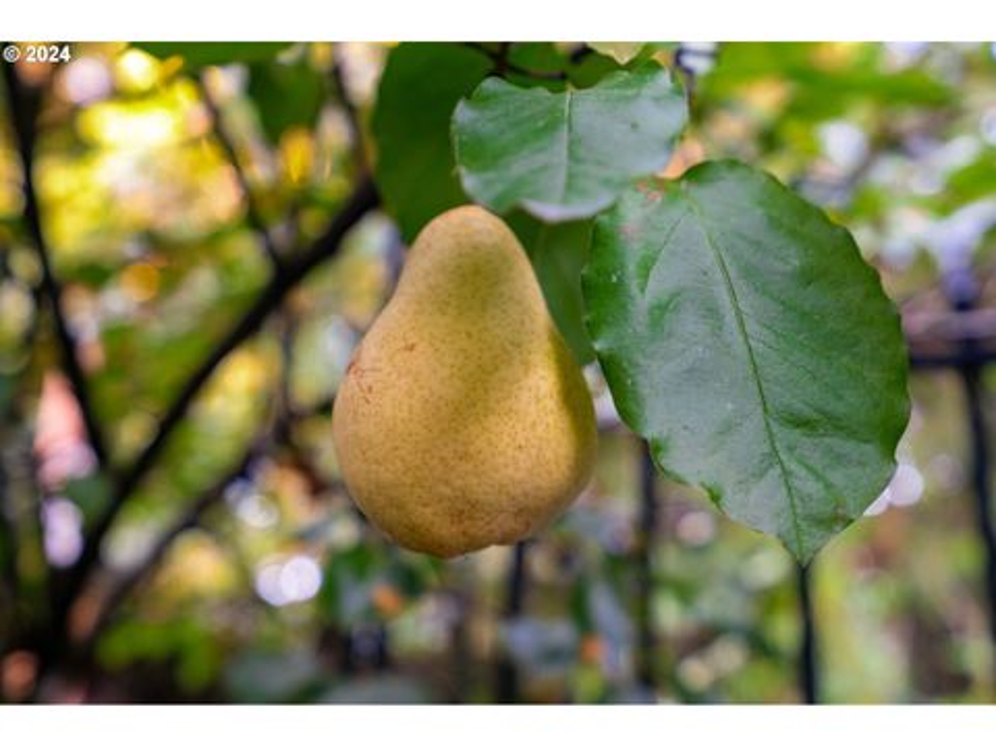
Prompt: In three-dimensional space, how far apart are the green leaf seen at (x=750, y=349) and the pear seen at (x=465, y=397)?
Response: 80 millimetres

Prompt: Give your best guess for how wide the pear seen at (x=465, y=397) is.
Response: 72 millimetres

Prompt: The green leaf seen at (x=750, y=349): how wide?
Response: 77 millimetres

